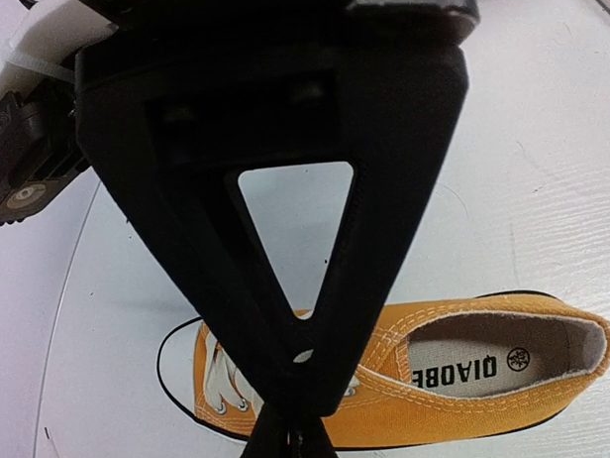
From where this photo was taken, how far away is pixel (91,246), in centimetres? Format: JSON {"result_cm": 40.5}
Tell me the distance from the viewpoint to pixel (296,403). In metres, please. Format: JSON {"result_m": 0.075}
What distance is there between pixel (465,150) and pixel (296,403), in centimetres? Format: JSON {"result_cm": 19.7}
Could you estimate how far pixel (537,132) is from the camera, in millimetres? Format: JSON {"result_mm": 185}
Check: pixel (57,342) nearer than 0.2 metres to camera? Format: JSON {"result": false}
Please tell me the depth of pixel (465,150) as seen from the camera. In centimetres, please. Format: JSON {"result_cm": 20.7}
